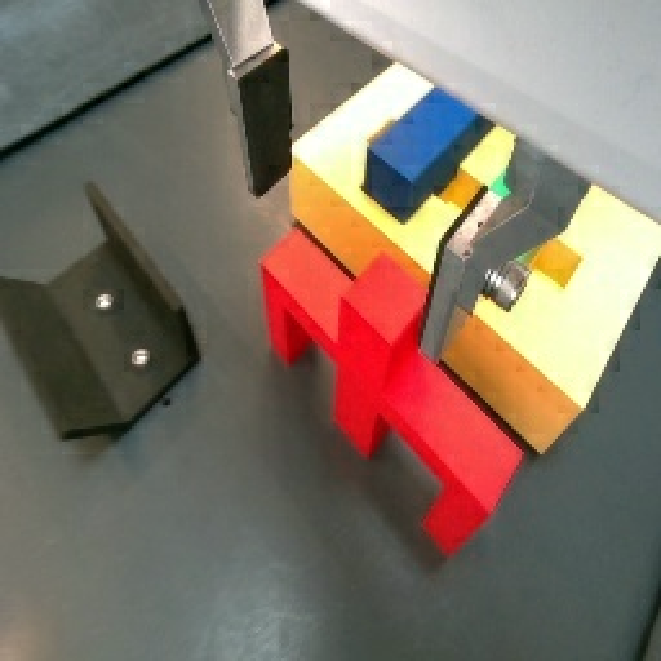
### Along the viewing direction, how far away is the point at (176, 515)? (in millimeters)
It's about 239 millimeters away.

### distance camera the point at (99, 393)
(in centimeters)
Approximately 25.9 centimeters.

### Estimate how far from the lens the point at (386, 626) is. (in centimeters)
Roughly 21.6 centimeters.

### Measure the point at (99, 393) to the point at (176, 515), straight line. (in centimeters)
About 8.0 centimeters apart.

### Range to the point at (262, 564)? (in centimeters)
Depth: 22.8 centimeters.

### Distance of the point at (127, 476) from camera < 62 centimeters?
Yes

